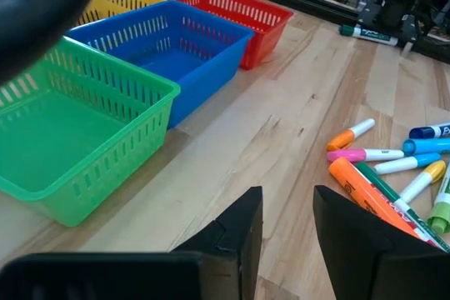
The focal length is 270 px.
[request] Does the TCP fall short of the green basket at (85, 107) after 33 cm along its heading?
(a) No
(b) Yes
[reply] a
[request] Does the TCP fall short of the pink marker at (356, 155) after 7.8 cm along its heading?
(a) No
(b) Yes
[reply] b
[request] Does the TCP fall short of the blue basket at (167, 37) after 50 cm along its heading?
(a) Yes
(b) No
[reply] b
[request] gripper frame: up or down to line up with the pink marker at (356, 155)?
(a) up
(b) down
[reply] b
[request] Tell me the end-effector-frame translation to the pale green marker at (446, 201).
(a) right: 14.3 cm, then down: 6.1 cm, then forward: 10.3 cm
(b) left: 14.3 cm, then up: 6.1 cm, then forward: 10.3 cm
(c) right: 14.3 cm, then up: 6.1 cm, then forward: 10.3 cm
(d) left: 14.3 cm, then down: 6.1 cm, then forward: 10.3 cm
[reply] a
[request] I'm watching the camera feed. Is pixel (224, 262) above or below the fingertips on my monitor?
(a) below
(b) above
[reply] a
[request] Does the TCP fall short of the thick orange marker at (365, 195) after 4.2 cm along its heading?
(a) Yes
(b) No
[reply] a
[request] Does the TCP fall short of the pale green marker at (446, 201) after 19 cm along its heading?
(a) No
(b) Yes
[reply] a
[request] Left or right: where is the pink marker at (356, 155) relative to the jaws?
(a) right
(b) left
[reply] a
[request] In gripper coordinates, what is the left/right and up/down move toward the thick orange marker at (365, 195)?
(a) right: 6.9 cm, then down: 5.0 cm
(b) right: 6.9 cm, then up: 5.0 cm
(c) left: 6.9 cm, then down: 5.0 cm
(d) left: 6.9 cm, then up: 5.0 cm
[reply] a
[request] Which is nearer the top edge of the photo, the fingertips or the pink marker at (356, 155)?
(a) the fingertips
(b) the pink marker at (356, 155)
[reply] b
